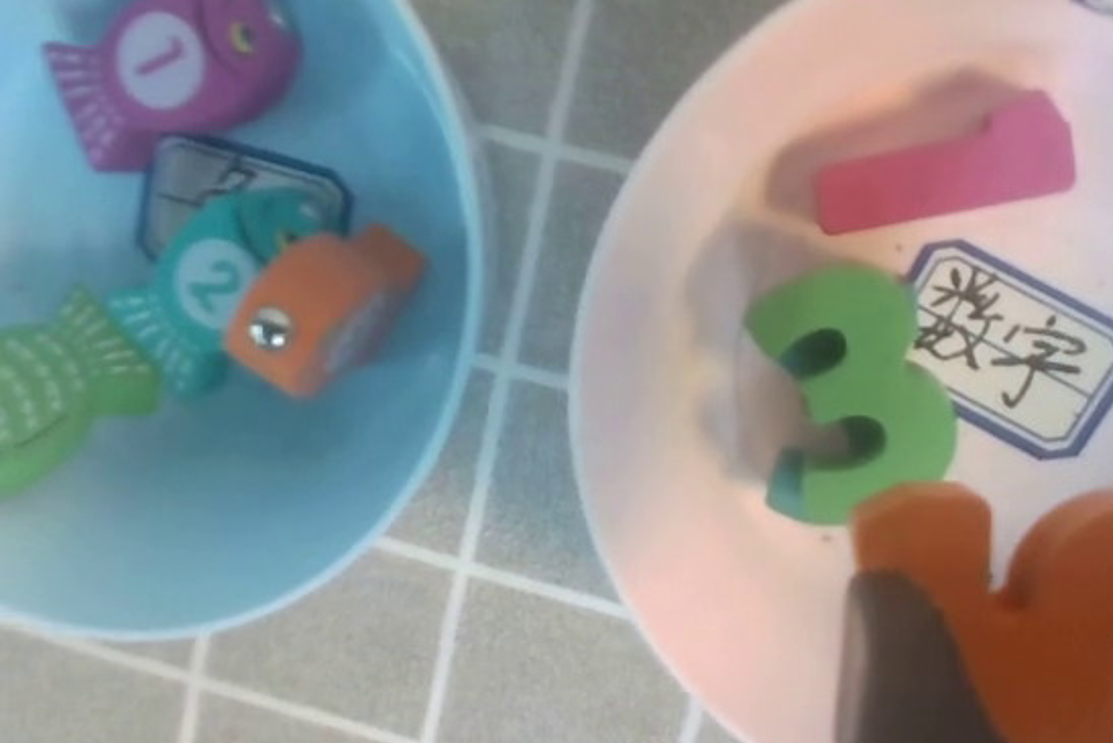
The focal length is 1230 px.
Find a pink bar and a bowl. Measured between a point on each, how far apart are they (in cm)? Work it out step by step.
Pink bar: at (947, 165), depth ≈ 18.8 cm
Bowl: at (670, 334), depth ≈ 20.1 cm
Difference across the image ≈ 4.8 cm
Depth difference = 20.1 - 18.8 = 1.3 cm
Distance = √(difference across the image² + depth difference²) = √(4.8² + 1.3²) = 5.0 cm
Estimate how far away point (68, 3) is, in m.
0.215
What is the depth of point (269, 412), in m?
0.231
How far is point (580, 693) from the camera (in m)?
0.233
